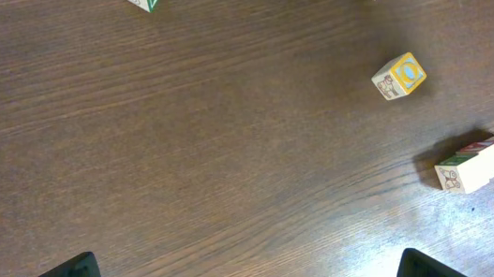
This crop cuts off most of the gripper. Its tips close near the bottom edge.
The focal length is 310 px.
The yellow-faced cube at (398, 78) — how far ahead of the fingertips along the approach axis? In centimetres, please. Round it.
Roughly 22 centimetres

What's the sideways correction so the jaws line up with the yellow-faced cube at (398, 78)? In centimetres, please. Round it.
Right 14 centimetres

